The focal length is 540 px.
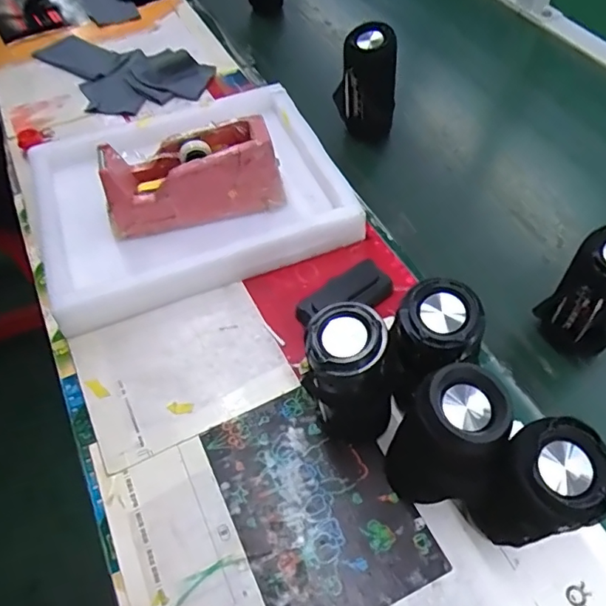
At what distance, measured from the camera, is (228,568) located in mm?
437

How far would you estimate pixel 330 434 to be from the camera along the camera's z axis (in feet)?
1.554

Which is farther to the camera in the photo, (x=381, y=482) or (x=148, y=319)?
(x=148, y=319)

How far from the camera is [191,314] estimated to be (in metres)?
0.592

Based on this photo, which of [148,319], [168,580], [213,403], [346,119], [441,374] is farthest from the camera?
[346,119]

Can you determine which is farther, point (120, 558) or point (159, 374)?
point (159, 374)

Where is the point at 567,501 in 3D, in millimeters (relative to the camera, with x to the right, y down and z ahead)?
(160, 121, 327)

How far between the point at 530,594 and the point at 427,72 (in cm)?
84.8

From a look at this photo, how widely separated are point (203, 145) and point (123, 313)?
207mm

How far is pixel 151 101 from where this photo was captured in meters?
0.834

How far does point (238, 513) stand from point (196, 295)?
241mm

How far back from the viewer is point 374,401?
1.462 ft

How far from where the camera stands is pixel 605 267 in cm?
44.9

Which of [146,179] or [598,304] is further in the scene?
[146,179]

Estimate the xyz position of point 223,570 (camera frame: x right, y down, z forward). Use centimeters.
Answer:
(-6.4, 21.7, 43.5)

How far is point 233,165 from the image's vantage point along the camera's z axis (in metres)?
0.585

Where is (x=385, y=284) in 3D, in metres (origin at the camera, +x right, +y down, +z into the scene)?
(0.090, -0.021, 0.585)

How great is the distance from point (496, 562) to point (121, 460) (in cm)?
33.4

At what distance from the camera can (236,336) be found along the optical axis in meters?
0.563

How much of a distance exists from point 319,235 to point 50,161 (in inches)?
15.32

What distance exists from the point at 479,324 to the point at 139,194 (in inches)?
15.93

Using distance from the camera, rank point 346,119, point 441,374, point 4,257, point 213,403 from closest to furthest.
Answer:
point 441,374 → point 213,403 → point 346,119 → point 4,257

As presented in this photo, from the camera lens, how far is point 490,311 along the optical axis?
1.982 feet
